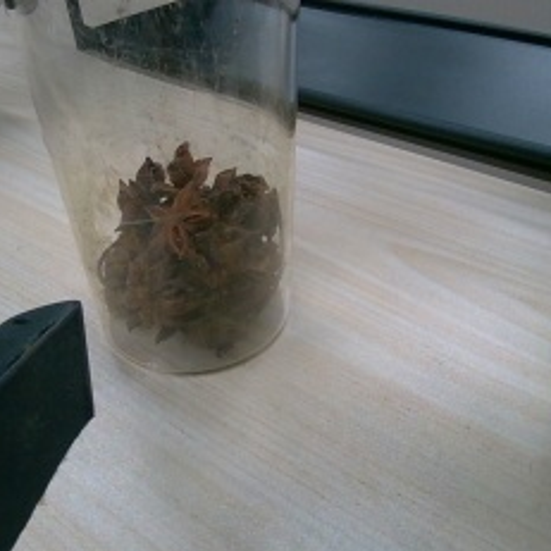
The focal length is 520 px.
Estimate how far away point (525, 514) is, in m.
0.127
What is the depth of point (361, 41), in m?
0.390
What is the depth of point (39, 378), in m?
0.075
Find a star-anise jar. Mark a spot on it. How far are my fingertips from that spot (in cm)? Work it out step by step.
Where the fingertips would meet: at (314, 316), depth ≈ 11.2 cm
Star-anise jar: at (163, 77), depth ≈ 10.6 cm
Forward = object depth − fingertip depth = 10.6 − 11.2 = -0.6 cm
Right of the fingertips ≈ -3.1 cm
Down from the fingertips ≈ -4.9 cm
Straight-line distance = √(forward² + right² + down²) = √((-0.6)² + (-3.1)² + (-4.9)²) = 5.8 cm
